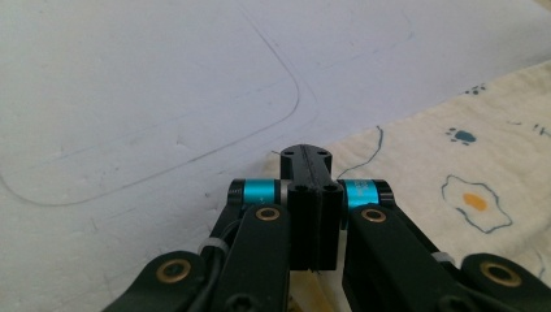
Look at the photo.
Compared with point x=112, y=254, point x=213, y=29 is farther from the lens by 7.5 centimeters.
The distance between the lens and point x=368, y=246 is 6.1 centimeters.
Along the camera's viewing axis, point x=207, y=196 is 12.2 centimeters out.
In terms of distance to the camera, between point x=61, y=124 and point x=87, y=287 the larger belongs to point x=61, y=124.
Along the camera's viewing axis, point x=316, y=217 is 8.0 centimeters out.
